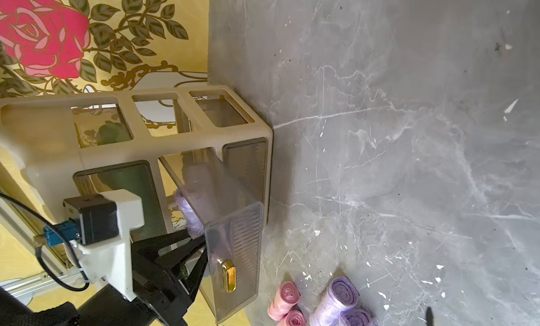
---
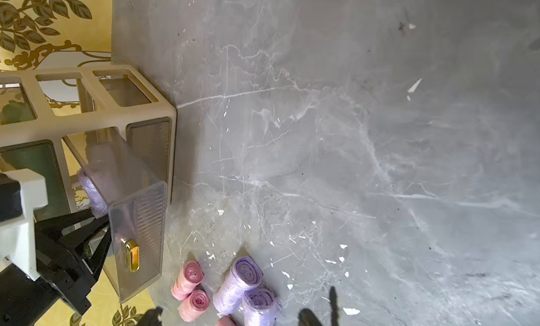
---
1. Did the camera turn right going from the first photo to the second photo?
yes
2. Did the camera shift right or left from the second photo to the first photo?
left
